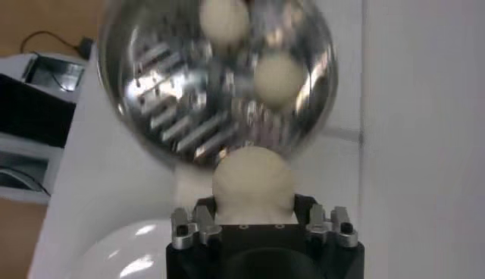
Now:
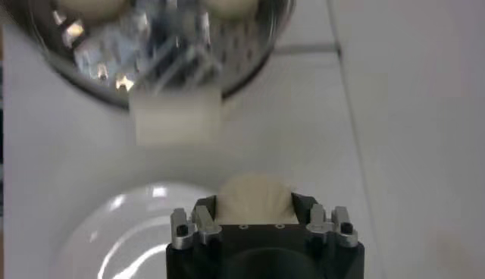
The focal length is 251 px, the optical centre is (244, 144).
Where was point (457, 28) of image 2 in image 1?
[460, 168]
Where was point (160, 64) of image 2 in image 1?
[206, 133]
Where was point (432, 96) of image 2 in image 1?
[429, 215]
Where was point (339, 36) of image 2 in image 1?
[364, 125]
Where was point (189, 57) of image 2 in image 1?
[230, 133]
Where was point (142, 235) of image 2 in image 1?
[149, 259]
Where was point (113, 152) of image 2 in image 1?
[145, 180]
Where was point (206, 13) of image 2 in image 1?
[253, 101]
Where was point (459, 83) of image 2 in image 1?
[453, 214]
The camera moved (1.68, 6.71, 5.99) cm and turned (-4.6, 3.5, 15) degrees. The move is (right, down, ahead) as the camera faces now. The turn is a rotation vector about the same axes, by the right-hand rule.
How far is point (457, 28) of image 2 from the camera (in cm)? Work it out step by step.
In image 1: (460, 168)
Lens distortion: small
Corrected for the turn = (460, 168) rotated by (4.6, -3.5, -15) degrees = (432, 95)
Disparity in y = 95 - 28 = 67 px
Pixels from centre = 95 - 144 = -49 px
Depth = (focal length · move down - pixels from centre · move ahead) / disparity = (251 · 6.71 - (-49) · 5.99) / 67 = (1684.21 - (-293.51)) / 67 = 1977.72 / 67 = 29.5 cm
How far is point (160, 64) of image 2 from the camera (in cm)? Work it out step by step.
In image 1: (206, 133)
Lens distortion: small
Corrected for the turn = (206, 133) rotated by (4.6, -3.5, -15) degrees = (186, 125)
Disparity in y = 125 - 64 = 61 px
Pixels from centre = 125 - 144 = -19 px
Depth = (focal length · move down - pixels from centre · move ahead) / disparity = (251 · 6.71 - (-19) · 5.99) / 61 = (1684.21 - (-113.81)) / 61 = 1798.02 / 61 = 29.5 cm
